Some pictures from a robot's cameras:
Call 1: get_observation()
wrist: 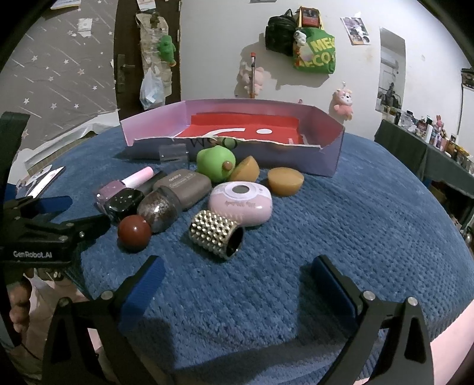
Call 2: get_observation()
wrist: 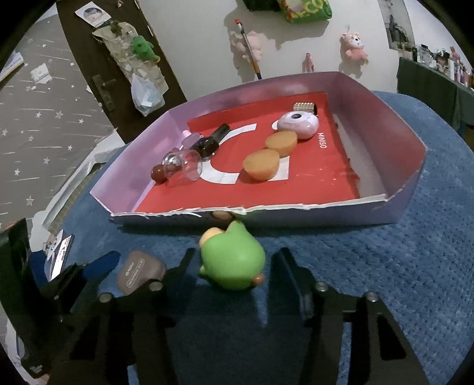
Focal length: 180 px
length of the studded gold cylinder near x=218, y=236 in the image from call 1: 37 millimetres
